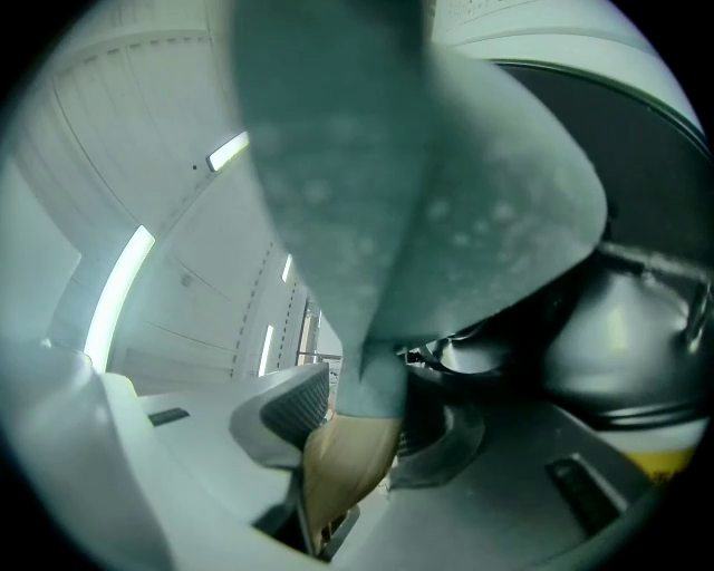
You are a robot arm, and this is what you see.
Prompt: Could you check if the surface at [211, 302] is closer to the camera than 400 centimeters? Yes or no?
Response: yes

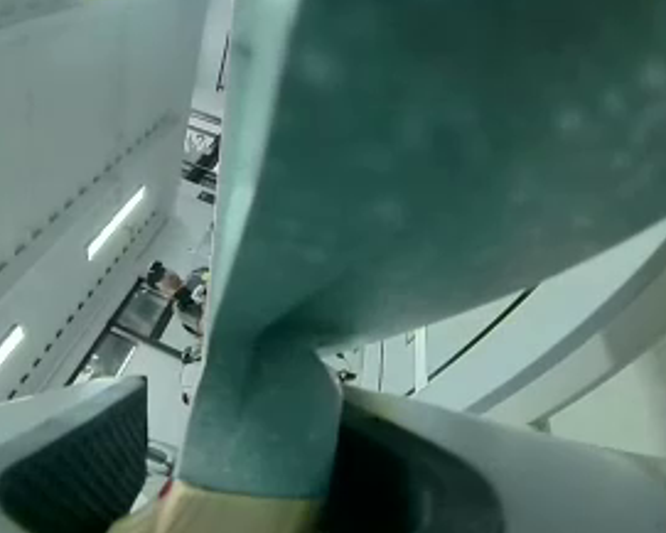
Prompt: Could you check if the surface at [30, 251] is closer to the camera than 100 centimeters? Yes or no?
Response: no

